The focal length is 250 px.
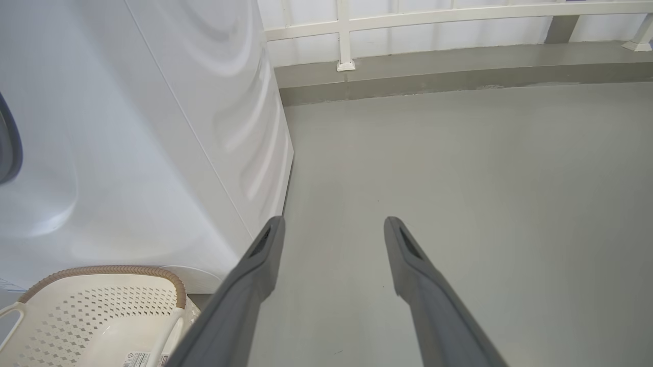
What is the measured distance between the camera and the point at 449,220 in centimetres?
54.6

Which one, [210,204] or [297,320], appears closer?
[210,204]

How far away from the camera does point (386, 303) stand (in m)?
0.440

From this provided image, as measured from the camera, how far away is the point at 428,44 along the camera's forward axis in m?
1.101

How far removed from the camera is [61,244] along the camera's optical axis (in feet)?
1.138

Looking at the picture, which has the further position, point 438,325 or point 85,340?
point 85,340

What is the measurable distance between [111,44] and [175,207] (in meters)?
0.162

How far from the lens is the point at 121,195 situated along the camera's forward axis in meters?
0.267

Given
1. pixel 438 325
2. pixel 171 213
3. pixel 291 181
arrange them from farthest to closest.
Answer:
pixel 291 181 > pixel 171 213 > pixel 438 325

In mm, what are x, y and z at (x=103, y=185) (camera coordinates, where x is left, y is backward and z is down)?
(238, -257, -21)

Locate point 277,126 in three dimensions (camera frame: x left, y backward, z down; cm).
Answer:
(12.3, -61.6, -19.6)

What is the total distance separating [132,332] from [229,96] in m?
0.468

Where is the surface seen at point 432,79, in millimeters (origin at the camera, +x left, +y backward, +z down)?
(-403, -945, -485)

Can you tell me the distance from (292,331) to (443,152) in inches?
24.06

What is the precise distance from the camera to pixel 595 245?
46.0cm

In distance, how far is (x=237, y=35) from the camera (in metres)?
0.397

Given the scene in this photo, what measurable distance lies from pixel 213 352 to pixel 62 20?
233 millimetres

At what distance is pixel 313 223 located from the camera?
589 mm

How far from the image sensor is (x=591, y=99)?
81.0 cm

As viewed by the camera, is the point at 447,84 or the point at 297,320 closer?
the point at 297,320

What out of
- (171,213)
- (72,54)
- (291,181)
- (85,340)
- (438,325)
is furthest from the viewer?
(291,181)

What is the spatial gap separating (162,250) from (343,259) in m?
0.316

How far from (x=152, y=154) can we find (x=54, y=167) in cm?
14.8
